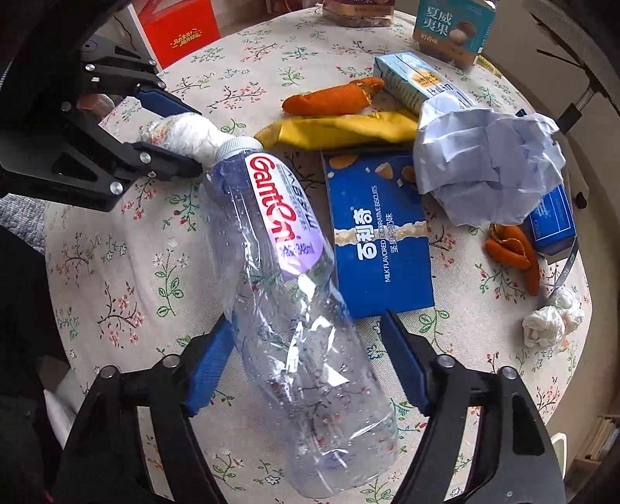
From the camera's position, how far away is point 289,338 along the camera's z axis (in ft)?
0.277

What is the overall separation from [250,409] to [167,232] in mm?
127

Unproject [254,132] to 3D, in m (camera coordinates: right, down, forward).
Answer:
(-0.043, -0.095, 0.167)

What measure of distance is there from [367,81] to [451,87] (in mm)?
75

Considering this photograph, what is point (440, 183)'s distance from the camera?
0.375ft

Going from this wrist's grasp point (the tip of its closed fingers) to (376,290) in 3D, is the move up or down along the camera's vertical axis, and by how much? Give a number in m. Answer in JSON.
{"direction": "up", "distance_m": 0.018}

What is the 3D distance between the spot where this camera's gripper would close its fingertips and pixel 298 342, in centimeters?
4.5

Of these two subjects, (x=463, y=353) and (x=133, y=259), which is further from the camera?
(x=133, y=259)

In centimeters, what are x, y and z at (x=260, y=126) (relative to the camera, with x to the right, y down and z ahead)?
(-4.0, -10.1, 16.9)

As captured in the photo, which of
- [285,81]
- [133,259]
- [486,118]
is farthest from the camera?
[285,81]

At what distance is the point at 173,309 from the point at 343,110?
0.609ft

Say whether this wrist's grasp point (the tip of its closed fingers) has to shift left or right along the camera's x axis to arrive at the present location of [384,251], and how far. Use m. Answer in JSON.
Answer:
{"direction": "right", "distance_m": 0.037}

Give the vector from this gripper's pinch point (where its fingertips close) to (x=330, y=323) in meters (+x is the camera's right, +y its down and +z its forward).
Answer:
(0.007, -0.009, -0.038)

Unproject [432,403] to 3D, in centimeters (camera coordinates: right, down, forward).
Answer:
(4.0, 4.8, 5.9)

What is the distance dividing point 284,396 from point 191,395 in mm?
36

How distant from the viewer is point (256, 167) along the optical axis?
0.320ft

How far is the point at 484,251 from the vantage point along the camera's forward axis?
0.137 m

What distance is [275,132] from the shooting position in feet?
0.443

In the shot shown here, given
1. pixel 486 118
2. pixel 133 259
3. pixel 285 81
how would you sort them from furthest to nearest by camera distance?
1. pixel 285 81
2. pixel 133 259
3. pixel 486 118

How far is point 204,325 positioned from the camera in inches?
5.07

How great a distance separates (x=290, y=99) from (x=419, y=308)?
0.171 metres

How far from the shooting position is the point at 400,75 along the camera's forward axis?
14.9cm

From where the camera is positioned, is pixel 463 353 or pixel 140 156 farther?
pixel 463 353

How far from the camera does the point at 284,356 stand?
0.083 metres

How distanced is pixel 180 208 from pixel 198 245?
0.035 metres

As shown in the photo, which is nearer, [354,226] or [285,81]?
[354,226]

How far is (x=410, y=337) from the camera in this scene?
89mm
